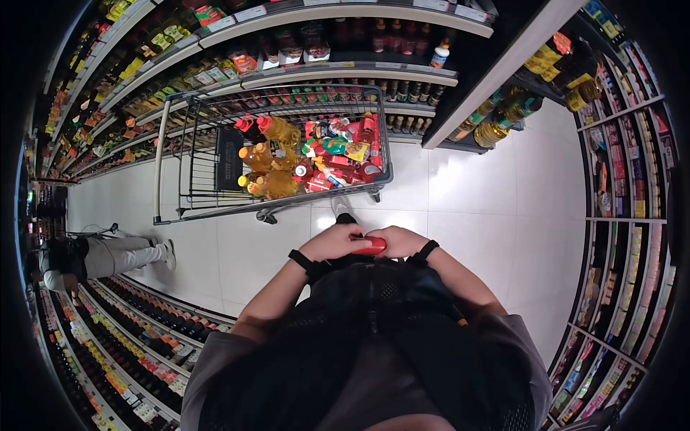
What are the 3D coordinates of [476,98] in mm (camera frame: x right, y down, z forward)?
(512, -474, 686)

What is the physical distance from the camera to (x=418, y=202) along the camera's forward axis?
1467 millimetres

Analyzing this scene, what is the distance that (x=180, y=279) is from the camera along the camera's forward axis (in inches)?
72.35

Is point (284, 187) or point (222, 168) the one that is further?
point (284, 187)

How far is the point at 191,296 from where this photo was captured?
1.84 metres

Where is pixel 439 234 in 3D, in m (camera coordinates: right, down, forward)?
(0.623, 0.122, 1.434)

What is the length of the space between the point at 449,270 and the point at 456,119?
83.7 cm

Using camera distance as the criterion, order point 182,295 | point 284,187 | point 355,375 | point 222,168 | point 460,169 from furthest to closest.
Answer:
point 182,295
point 460,169
point 284,187
point 222,168
point 355,375

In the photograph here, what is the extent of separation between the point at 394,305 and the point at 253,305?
0.892 feet

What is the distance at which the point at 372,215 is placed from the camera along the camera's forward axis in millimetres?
1481

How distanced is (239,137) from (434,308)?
38.94 inches

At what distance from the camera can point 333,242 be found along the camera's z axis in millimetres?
477

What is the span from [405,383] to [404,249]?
356 mm

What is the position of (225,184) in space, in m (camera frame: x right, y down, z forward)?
(-0.504, -0.130, 0.794)

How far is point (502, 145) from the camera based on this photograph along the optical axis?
4.704 feet

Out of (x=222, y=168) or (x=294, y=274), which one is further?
(x=222, y=168)

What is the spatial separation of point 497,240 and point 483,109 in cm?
107.0

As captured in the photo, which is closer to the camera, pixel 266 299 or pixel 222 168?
pixel 266 299

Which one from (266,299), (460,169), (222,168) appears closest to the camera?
(266,299)

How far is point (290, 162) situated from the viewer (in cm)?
93.1

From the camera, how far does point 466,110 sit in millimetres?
805

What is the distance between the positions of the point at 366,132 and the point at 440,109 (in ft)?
1.58

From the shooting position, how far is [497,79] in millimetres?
514
